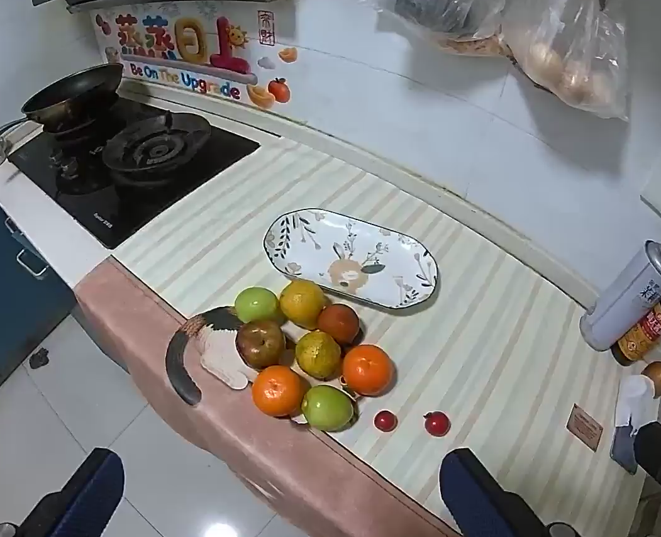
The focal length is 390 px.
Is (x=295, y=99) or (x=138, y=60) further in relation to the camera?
(x=138, y=60)

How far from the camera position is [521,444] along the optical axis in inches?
17.75

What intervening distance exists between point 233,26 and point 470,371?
0.815 meters

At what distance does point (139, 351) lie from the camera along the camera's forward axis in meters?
0.491

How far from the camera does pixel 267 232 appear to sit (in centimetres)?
61.2

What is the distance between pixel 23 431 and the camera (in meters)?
1.020

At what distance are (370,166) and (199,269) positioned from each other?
1.313ft

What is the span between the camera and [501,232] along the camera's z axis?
2.198 feet

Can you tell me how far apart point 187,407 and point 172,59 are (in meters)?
0.908

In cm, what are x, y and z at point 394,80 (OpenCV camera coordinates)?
(11.9, -33.5, 62.1)

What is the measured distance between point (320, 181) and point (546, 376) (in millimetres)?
540

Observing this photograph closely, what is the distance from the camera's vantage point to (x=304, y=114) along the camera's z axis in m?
0.795

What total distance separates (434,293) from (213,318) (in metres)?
0.342

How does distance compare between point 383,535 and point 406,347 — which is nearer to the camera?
point 383,535

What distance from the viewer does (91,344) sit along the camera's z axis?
51.06 inches

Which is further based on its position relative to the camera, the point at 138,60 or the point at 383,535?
the point at 138,60

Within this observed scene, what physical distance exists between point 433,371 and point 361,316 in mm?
130

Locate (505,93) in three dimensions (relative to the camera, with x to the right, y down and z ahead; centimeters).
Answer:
(27.4, -28.0, 51.4)

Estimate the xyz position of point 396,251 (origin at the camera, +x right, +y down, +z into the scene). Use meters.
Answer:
(0.109, -0.030, 0.635)

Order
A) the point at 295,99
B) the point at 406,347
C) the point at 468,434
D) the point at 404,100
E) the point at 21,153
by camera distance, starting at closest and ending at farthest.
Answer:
1. the point at 468,434
2. the point at 406,347
3. the point at 404,100
4. the point at 295,99
5. the point at 21,153

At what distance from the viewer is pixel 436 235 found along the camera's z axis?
686 mm

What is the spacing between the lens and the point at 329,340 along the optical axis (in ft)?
1.551

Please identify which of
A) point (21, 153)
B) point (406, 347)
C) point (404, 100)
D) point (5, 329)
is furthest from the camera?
point (5, 329)
